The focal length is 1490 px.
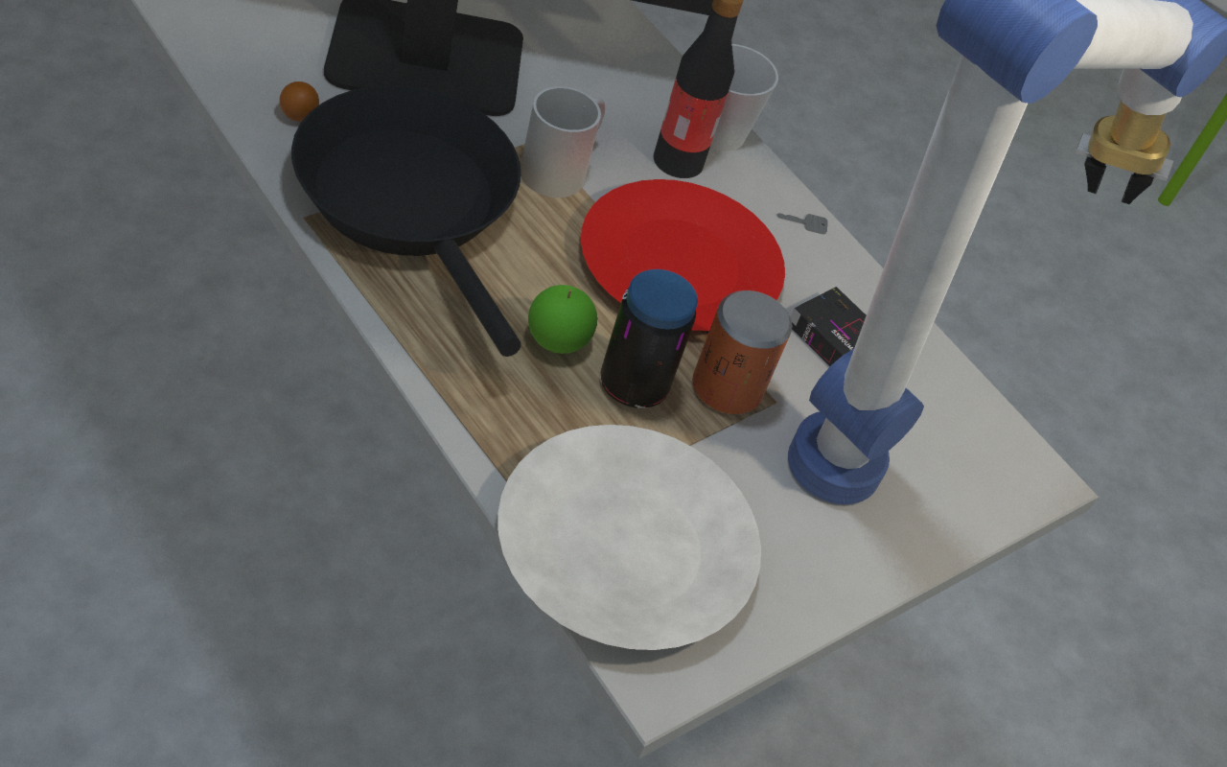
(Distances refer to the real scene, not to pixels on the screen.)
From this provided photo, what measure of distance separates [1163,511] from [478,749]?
128.5 centimetres

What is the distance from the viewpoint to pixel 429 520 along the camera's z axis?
2.265 metres

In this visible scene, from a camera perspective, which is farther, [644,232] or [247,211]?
[247,211]

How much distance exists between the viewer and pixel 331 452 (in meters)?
2.309

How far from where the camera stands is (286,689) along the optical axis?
2.041 metres

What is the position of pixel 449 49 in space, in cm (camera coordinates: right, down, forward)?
(-18.8, -38.2, 170.8)

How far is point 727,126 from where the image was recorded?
5.638 feet

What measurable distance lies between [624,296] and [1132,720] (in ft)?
4.344

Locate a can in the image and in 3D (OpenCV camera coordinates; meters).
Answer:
(741, 352), at (0.121, -0.030, 1.418)

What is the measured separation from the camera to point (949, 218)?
3.746ft

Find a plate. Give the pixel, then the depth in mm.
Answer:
(629, 537), 1366 mm

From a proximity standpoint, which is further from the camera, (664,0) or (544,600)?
(664,0)

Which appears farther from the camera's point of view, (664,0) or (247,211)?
(247,211)

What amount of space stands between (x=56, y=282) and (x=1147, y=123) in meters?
1.748

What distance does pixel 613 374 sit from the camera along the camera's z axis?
4.745 feet

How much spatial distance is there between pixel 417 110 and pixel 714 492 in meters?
0.567

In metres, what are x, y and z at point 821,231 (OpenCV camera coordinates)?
(0.235, -0.172, 1.694)

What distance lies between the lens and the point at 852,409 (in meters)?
1.371

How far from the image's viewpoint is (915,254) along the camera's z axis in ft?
3.893
